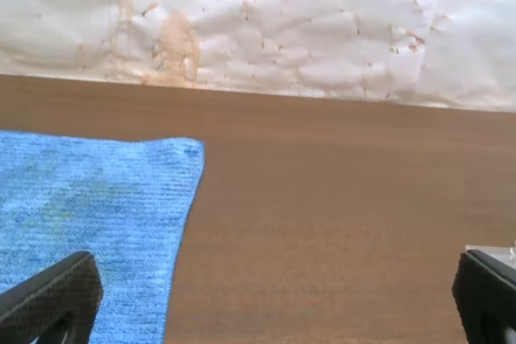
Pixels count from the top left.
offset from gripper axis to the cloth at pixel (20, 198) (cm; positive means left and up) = [+24.0, -13.2]
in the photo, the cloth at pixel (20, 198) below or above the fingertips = above
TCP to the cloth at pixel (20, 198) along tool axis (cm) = 19.7
